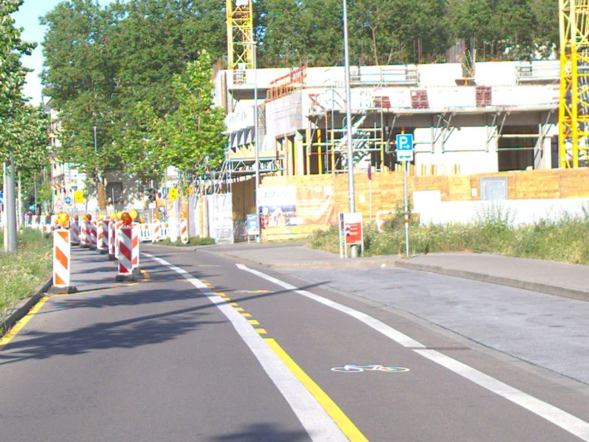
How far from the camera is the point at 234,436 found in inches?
558

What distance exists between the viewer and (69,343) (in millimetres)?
23905

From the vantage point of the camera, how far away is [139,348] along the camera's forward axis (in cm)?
2301

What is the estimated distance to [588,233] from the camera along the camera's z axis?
1841 inches

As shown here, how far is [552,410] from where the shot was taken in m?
16.2

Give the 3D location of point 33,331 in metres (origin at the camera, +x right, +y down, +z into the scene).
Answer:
(-3.28, 1.38, 26.03)

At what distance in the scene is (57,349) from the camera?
75.0ft

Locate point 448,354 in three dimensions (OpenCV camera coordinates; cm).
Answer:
(165, 143, 2243)

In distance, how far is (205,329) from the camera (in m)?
26.5

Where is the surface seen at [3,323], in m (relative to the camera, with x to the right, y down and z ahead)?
(-3.54, 1.24, 25.25)

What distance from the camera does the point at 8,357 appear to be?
2166cm

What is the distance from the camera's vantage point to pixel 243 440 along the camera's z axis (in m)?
14.1
